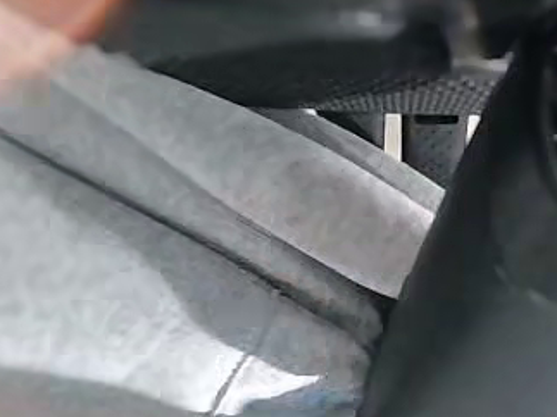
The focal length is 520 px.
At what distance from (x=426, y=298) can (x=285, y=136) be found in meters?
0.034

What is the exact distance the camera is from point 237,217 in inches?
3.36

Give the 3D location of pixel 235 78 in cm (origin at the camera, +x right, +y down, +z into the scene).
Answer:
(-0.5, -1.8, 8.2)

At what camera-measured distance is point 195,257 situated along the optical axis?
87 mm

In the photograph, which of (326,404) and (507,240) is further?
(326,404)

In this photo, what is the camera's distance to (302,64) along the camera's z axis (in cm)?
7.3

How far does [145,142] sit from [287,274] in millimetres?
30

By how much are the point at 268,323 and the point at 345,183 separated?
0.025 metres

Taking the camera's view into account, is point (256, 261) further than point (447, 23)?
Yes

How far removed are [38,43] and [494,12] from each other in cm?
7.2

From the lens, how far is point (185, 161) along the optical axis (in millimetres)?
88

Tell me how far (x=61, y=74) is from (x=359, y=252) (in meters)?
0.055

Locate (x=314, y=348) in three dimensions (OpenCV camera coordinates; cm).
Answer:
(0.5, 2.2, 8.0)

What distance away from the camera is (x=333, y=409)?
0.081 meters

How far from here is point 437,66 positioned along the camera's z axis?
0.064m

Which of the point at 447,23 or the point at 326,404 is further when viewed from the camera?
the point at 326,404

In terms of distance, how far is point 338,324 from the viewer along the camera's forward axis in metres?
0.083

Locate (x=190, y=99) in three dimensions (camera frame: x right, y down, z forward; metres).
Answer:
(-0.013, -0.016, 0.090)

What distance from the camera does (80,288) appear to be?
0.089 meters

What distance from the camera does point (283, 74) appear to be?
77 mm
